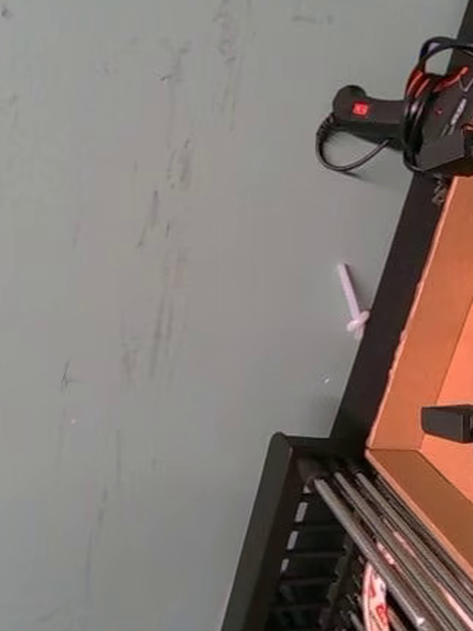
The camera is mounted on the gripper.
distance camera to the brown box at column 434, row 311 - 0.34 m
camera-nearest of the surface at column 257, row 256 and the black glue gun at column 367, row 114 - The black glue gun at column 367, row 114
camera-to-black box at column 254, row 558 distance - 0.40 m
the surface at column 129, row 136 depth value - 0.36 m
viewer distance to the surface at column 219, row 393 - 0.46 m
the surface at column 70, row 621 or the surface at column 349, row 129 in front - The surface at column 349, row 129
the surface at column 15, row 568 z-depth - 0.47 m
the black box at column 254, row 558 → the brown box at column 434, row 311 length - 0.21 m
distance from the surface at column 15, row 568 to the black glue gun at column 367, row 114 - 0.44 m
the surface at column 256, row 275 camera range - 0.42 m
